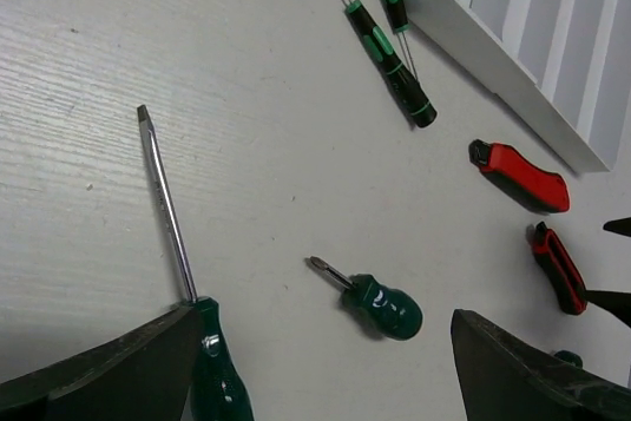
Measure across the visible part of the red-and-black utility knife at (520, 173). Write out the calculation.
Actual span: about 3.6 cm
Endpoints: (508, 195), (528, 161)
Apparent span = sqrt((528 - 508)^2 + (195 - 161)^2) = 39 px
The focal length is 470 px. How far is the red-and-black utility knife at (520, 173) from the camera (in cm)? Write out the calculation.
Distance from the camera = focal length * actual span / apparent span = 470 * 3.6 / 39 = 43.4 cm
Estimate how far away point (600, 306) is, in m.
0.43
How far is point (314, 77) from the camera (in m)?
0.29
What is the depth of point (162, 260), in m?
0.24
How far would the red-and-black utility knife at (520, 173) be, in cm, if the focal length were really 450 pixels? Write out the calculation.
Distance from the camera = focal length * actual span / apparent span = 450 * 3.6 / 39 = 41.5 cm
